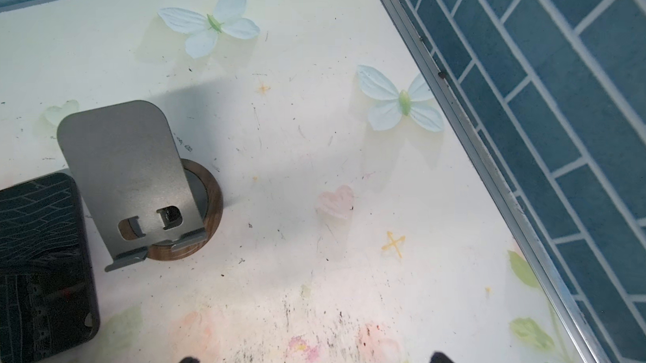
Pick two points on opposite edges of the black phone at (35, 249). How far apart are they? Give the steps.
True size ≈ 14.9 cm
Endpoints: (25, 182), (52, 354)
Apparent size = √((52 − 25)² + (354 − 182)²) = 174 px
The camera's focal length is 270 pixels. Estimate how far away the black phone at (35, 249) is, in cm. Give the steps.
Distance = focal length × true size ÷ apparent size = 270 × 14.9 ÷ 174 = 23.1 cm
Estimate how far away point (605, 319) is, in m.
0.282
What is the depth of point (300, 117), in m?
0.294
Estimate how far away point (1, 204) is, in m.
0.241
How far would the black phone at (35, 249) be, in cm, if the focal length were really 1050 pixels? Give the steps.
Distance = focal length × true size ÷ apparent size = 1050 × 14.9 ÷ 174 = 89.9 cm
